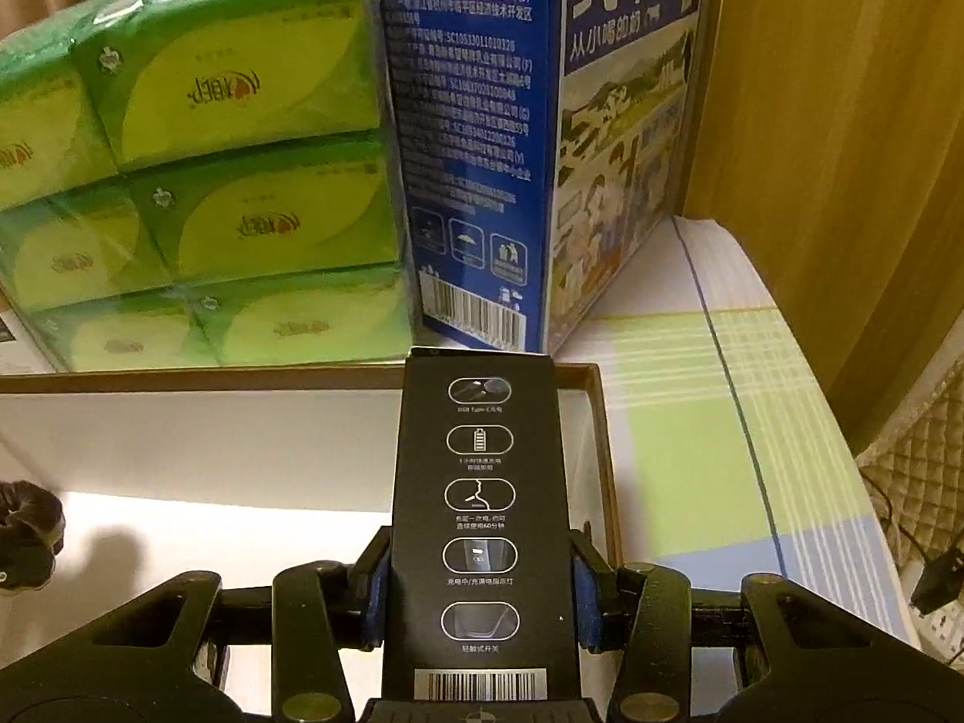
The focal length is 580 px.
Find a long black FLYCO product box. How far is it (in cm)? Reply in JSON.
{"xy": [479, 598], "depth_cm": 11.1}
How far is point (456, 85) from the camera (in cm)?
22.7
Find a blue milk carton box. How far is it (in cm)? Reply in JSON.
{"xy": [543, 1], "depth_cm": 17.7}
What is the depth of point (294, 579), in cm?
9.0
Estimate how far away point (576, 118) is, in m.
0.235
